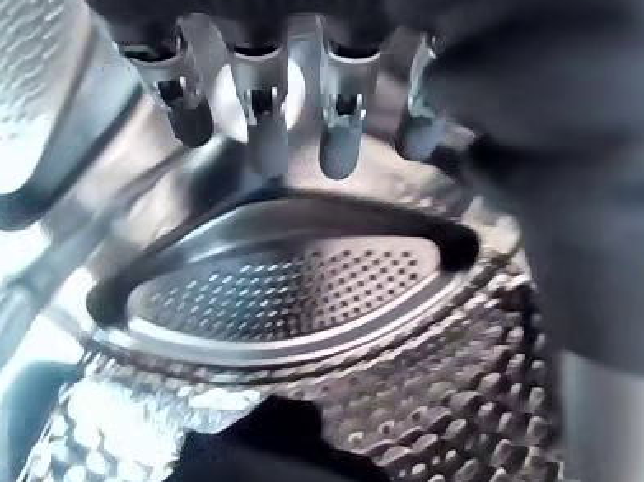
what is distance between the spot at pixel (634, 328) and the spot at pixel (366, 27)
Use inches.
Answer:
3.4
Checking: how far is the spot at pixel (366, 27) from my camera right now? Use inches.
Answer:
4.7
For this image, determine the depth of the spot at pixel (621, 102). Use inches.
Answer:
2.0
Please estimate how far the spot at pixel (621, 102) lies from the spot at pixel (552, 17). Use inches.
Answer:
0.4
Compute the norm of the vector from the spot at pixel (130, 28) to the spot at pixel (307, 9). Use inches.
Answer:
1.6
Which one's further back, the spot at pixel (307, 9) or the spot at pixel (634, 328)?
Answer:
spot at pixel (307, 9)
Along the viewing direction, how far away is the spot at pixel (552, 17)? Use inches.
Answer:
2.0
